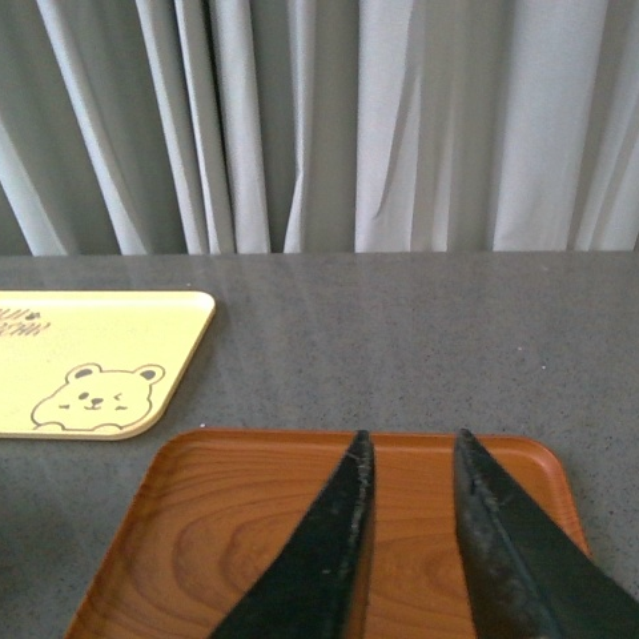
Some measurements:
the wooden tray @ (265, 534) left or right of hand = Left.
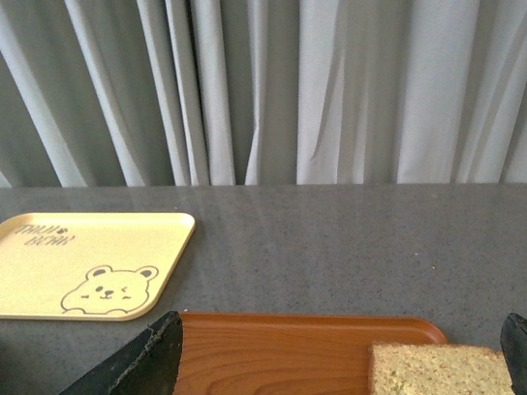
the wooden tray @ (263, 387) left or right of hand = Left.
